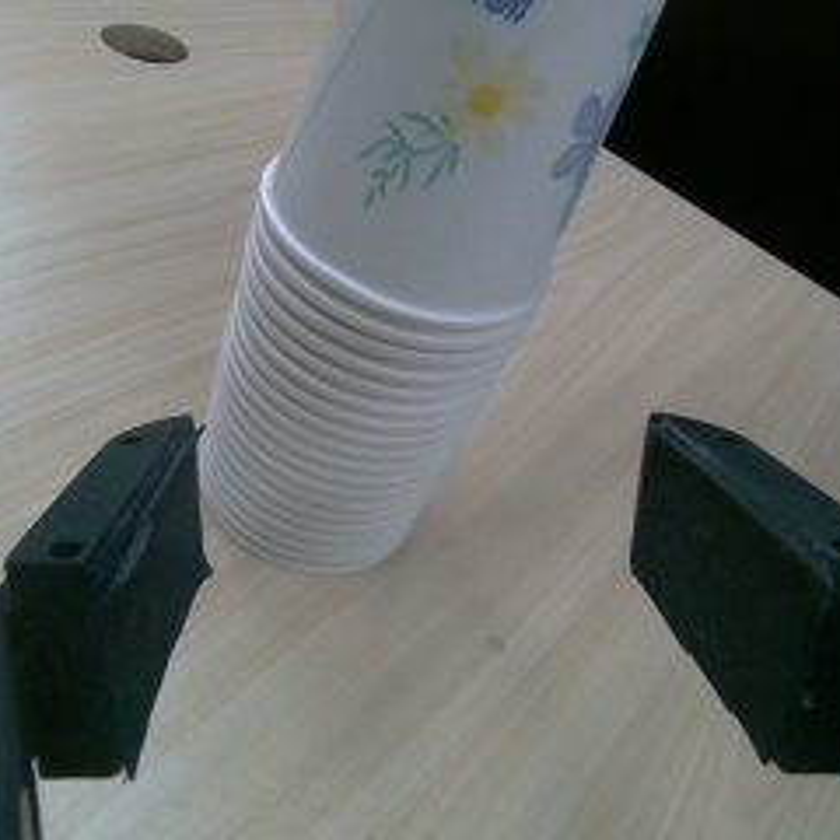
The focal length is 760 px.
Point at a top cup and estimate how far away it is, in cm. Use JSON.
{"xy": [467, 89], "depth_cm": 13.2}
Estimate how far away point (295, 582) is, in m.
0.223
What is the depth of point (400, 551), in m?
0.243
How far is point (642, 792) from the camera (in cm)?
20.9
